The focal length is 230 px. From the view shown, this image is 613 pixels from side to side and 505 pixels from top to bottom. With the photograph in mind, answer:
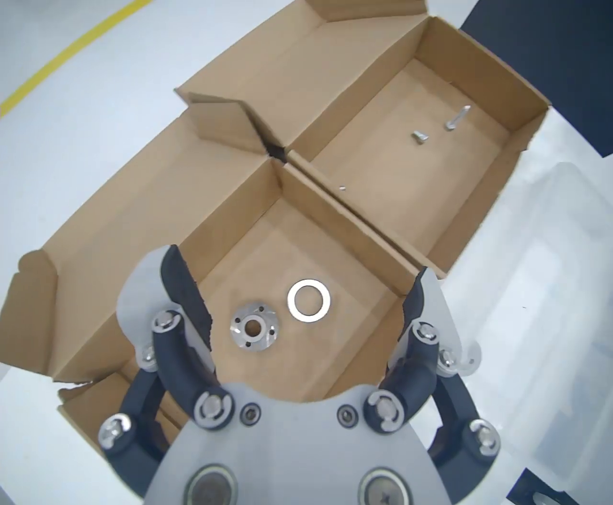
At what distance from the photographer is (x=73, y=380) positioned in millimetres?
209

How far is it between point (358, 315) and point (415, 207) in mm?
169

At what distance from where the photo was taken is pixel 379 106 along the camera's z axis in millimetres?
335

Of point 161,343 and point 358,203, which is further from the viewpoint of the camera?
point 358,203

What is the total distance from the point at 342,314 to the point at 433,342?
203 mm

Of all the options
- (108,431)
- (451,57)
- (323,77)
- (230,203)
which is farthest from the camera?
(451,57)

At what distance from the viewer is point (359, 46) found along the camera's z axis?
0.300 m

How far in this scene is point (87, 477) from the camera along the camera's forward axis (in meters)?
0.242

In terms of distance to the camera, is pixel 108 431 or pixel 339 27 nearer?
pixel 108 431

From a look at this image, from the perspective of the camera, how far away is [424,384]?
2.71 inches

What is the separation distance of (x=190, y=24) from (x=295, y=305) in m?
1.705

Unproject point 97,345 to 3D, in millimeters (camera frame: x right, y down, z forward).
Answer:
(-197, 88, 212)

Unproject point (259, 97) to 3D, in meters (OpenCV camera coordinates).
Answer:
(-0.056, -0.227, 0.320)

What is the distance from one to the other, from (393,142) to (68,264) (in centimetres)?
51.9

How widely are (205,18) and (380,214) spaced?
1.663m

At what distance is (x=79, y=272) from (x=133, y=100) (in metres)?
1.219

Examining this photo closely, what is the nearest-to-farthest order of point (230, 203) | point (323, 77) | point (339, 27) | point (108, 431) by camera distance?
1. point (108, 431)
2. point (230, 203)
3. point (323, 77)
4. point (339, 27)

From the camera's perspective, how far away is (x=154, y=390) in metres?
0.075

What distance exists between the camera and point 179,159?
0.359 metres

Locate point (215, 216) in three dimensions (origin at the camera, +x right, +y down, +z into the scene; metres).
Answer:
(-0.086, -0.040, 0.236)

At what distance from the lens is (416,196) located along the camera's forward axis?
314 millimetres

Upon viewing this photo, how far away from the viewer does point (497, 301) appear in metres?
0.297

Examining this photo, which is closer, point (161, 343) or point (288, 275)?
point (161, 343)
